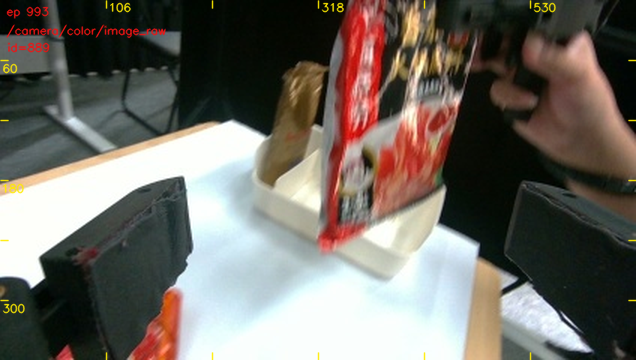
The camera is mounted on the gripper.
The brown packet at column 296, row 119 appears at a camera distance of sixteen inches.
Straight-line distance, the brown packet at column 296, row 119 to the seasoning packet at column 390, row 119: eight inches.
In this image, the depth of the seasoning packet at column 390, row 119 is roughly ten inches.
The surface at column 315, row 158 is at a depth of twenty inches.
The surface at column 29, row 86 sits sixty-nine inches from the camera.
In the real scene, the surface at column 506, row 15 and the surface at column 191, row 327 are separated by fourteen inches, point to point.
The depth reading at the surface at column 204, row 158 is twenty inches.
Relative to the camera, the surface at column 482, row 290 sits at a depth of eighteen inches.
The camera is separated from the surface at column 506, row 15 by nine inches.
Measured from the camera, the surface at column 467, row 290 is seventeen inches away.
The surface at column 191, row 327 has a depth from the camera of eleven inches.
